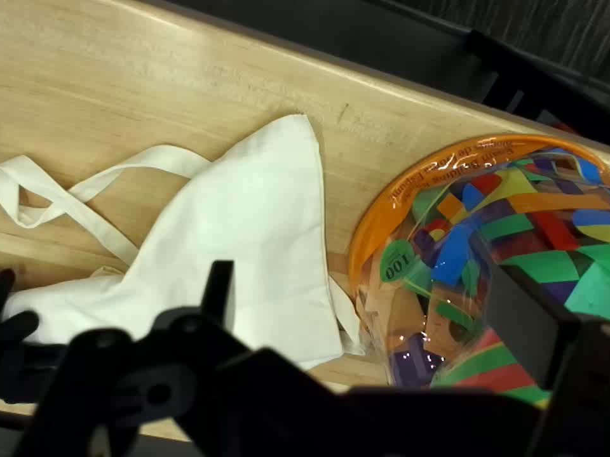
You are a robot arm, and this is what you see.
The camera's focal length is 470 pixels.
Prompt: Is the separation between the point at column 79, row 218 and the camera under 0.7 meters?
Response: Yes.

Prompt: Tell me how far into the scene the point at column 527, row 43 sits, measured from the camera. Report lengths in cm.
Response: 138.4 centimeters.

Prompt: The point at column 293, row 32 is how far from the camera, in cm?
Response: 128.8 centimeters.

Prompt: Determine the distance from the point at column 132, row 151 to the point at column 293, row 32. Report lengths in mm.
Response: 998 millimeters.

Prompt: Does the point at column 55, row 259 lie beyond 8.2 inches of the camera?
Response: Yes.

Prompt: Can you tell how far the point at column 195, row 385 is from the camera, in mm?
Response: 111 millimeters.

